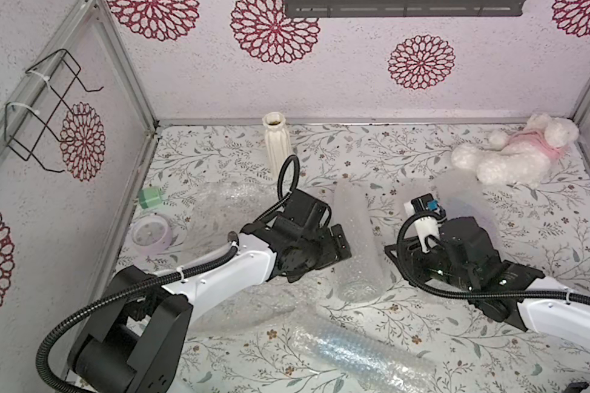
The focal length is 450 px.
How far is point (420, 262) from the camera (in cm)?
74.9
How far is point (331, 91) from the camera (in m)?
1.212
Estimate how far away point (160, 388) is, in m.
0.471
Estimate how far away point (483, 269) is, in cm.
64.9
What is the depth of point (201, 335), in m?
0.861
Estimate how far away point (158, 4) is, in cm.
101.0
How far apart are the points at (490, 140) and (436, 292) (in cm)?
64.6
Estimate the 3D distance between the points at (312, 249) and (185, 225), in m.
0.397
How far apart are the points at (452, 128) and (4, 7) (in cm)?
99.8
